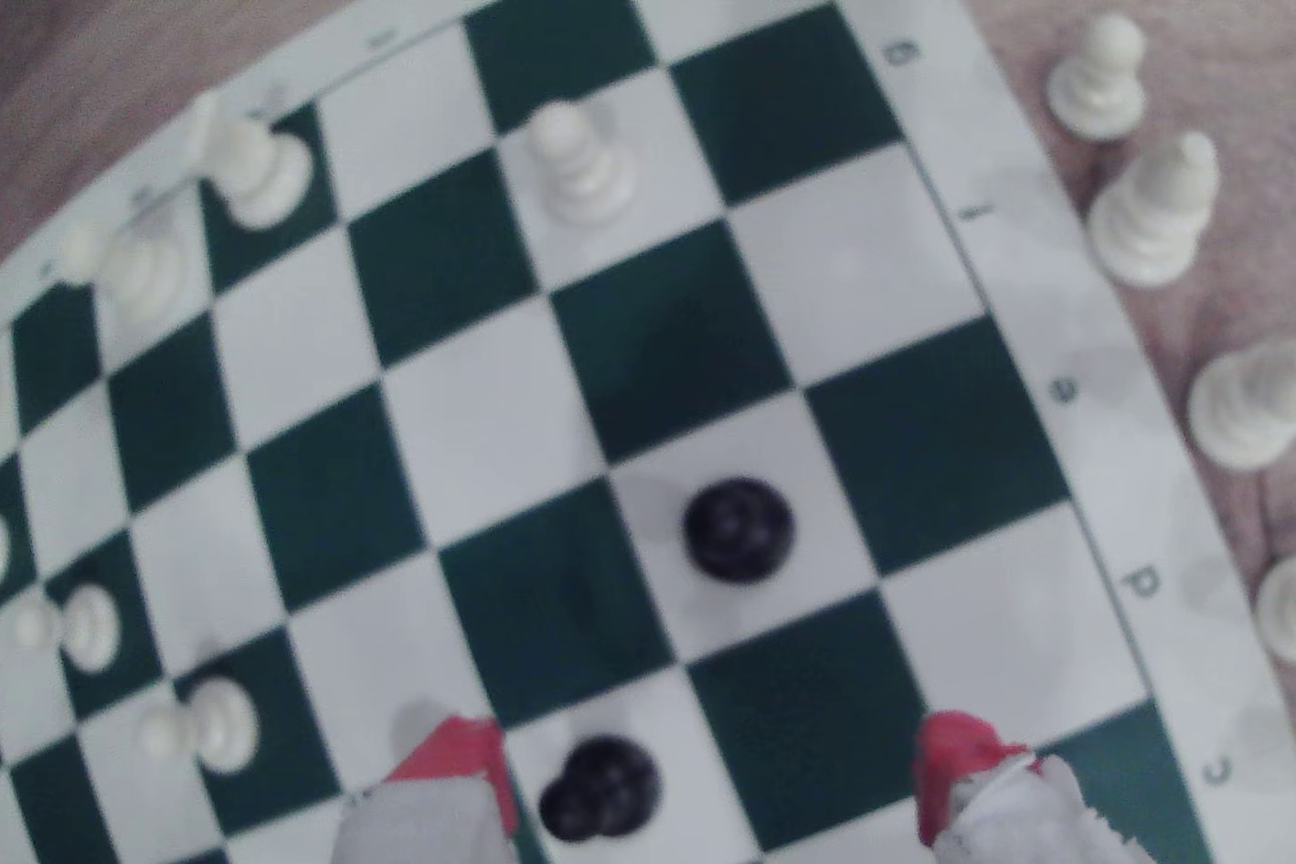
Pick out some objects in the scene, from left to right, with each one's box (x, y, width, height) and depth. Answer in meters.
- white chess piece: [12, 590, 52, 63], 0.182 m
- white chess piece: [58, 220, 127, 104], 0.203 m
- white chess piece: [60, 584, 61, 90], 0.201 m
- white chess piece: [139, 677, 120, 96], 0.194 m
- white chess piece: [186, 91, 127, 139], 0.202 m
- white chess piece: [526, 101, 110, 124], 0.197 m
- black chess piece: [539, 736, 123, 107], 0.176 m
- black chess piece: [683, 477, 112, 106], 0.173 m
- white chess piece: [1046, 13, 100, 128], 0.193 m
- white chess piece: [1087, 132, 133, 156], 0.179 m

